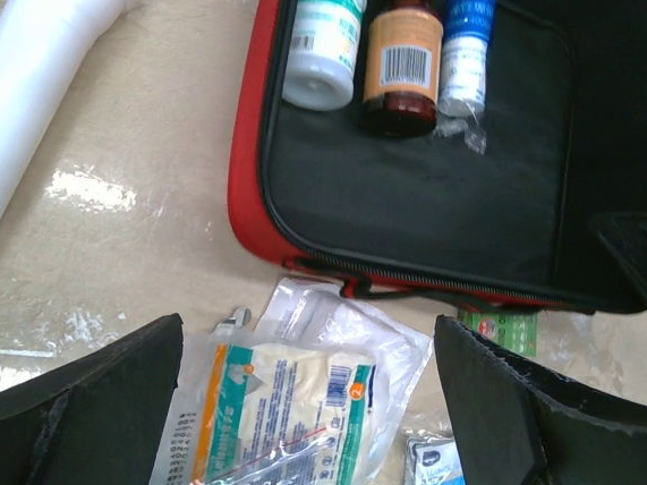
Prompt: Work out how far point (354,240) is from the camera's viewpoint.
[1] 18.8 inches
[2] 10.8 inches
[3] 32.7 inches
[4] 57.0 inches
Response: 2

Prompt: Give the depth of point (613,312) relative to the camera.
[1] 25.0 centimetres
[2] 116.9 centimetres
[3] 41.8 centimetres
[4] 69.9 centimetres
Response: 1

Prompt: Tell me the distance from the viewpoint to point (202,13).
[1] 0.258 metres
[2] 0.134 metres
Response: 1

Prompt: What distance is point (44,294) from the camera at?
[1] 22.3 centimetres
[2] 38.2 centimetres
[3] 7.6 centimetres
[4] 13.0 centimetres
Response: 1

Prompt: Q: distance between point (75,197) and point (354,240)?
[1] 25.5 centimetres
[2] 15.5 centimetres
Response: 2

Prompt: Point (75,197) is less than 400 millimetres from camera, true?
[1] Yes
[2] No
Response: 1

